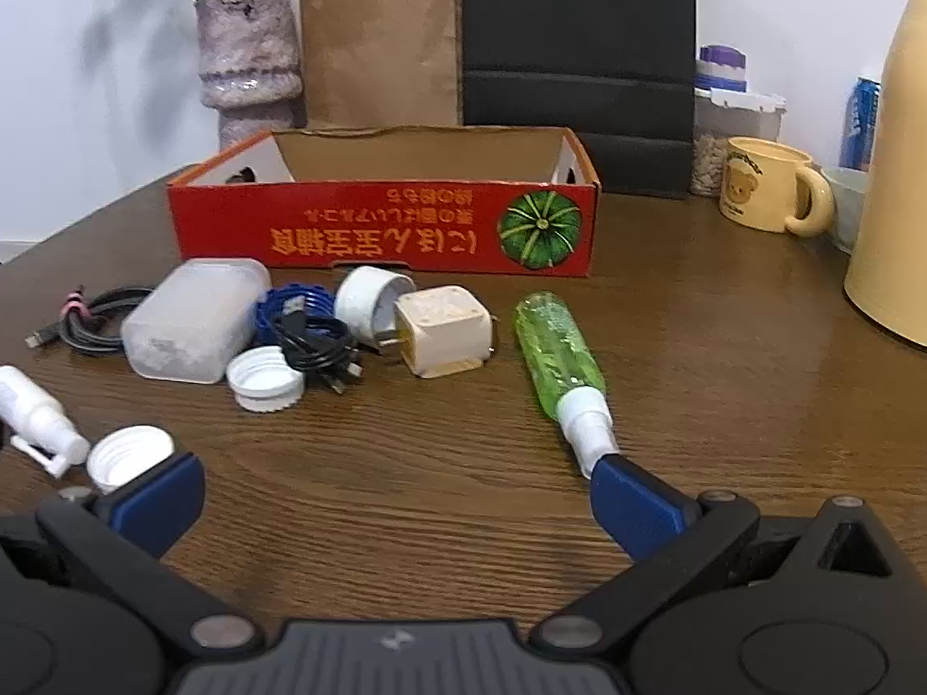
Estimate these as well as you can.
Question: How far apart, point to point, are the green spray bottle at (562, 357) and the cream plug adapter at (447, 341)? A rough figure will do.
Answer: About 6 centimeters, straight-line.

Question: Is the smaller white lid's width under 7.4 centimeters? Yes or no?
Answer: Yes.

Question: Which is closer to where the photo was taken from, the white spray bottle at (36, 420) or the red cardboard box?
Answer: Should be the white spray bottle.

Question: Where along the depth axis is the frosted plastic case, counting from the camera? A rough figure will do.
Answer: It's 31 centimeters away.

